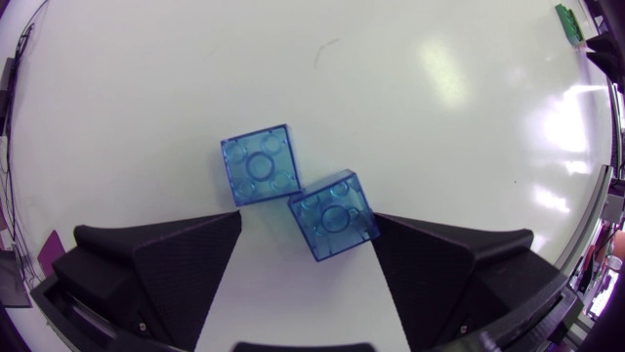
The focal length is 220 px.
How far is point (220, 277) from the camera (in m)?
0.087
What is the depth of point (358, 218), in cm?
9.4
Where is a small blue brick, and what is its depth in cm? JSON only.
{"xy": [330, 209], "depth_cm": 9.5}
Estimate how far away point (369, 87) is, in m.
0.109
